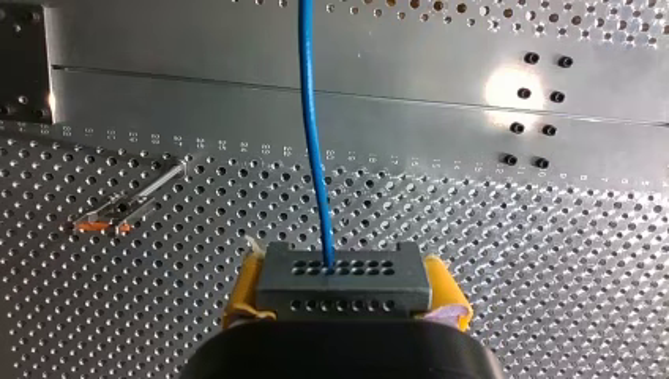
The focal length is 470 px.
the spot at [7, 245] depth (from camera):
0.465 m.
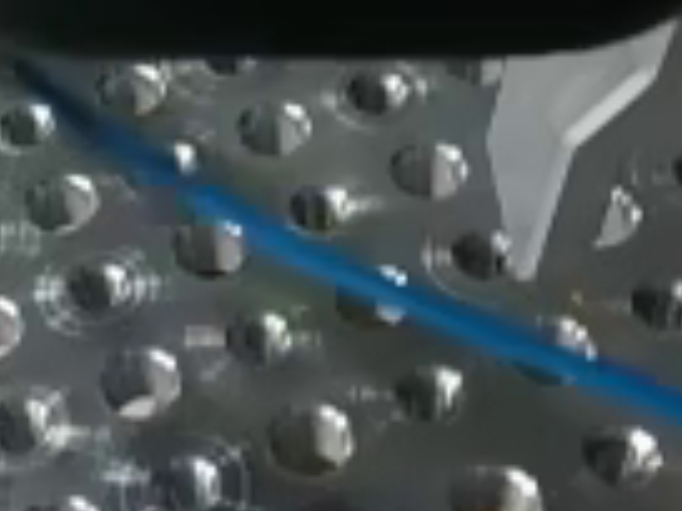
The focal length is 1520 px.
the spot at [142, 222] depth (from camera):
0.183 m.
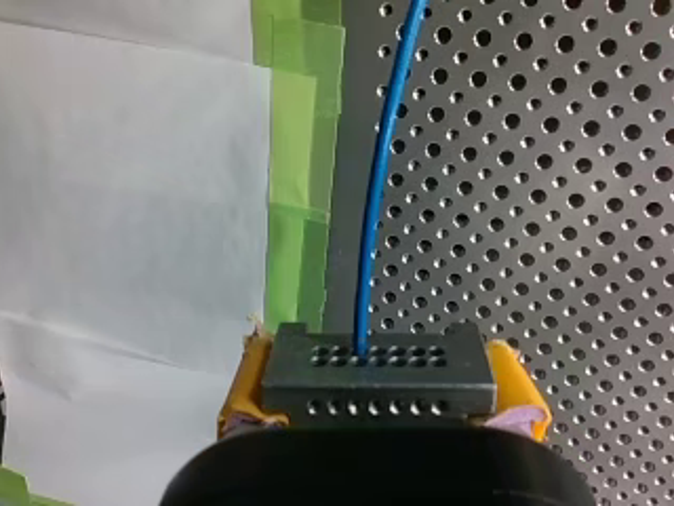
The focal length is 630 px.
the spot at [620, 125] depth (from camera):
0.321 m.
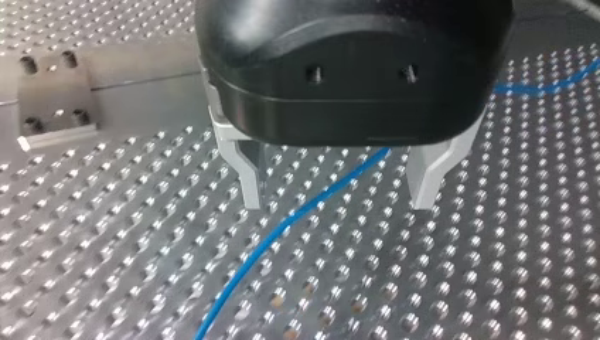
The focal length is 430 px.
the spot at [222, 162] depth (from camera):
0.301 m.
